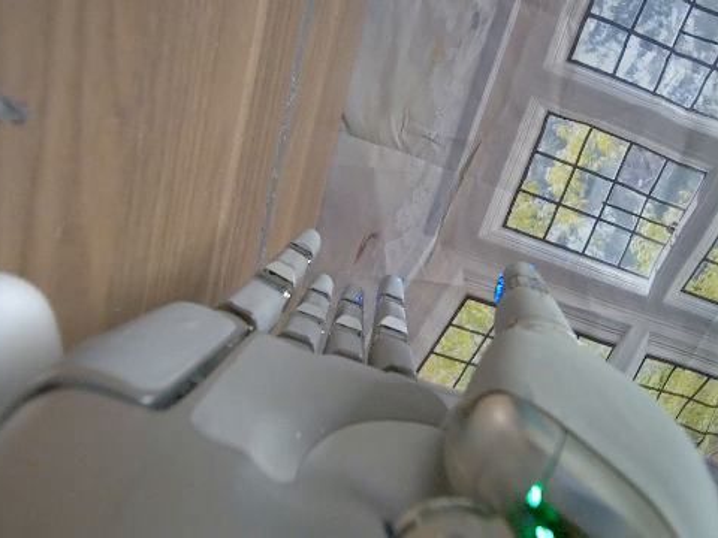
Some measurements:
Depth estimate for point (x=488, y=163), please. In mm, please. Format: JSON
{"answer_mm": 505}
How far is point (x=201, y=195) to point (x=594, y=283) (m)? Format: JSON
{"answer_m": 0.590}
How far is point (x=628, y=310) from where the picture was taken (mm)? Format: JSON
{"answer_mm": 545}
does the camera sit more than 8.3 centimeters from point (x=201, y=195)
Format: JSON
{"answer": true}
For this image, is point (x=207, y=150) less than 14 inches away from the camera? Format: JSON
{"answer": true}
